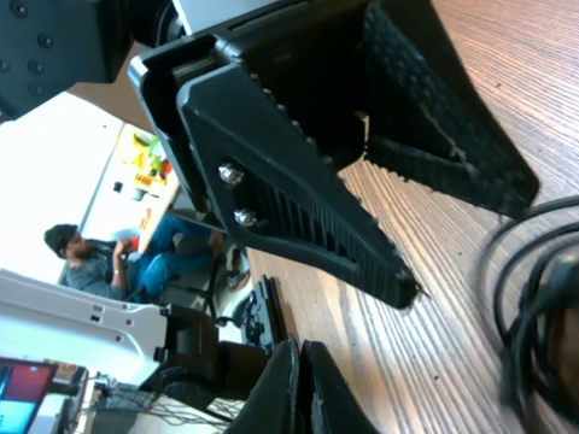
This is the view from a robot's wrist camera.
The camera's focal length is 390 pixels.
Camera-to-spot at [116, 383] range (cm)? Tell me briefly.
37.2 centimeters.

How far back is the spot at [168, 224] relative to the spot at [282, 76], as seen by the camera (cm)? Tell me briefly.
That's about 234.0 centimeters.

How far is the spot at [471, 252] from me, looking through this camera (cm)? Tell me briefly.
It's 31.0 centimeters away.

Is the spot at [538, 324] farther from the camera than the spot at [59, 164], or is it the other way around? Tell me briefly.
The farther one is the spot at [59, 164].

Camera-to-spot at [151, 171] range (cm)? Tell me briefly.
I'd estimate 229.5 centimeters.

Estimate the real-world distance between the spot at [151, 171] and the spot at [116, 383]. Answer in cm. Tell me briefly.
~206.8 centimeters

